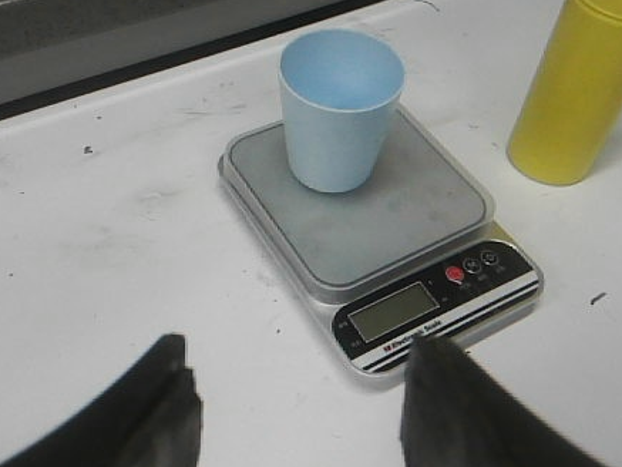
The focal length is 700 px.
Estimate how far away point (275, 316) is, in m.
0.436
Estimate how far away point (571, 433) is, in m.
0.399
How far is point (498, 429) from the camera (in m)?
0.087
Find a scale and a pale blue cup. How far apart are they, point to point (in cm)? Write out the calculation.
Scale: at (402, 256), depth: about 42.8 cm
Pale blue cup: at (342, 77), depth: about 44.1 cm
Offset in the image plane: about 11.8 cm
Depth offset = 44.1 - 42.8 = 1.3 cm
Total distance = sqrt(offset in the image plane^2 + depth offset^2) = sqrt(11.8^2 + 1.3^2) = 11.9 cm
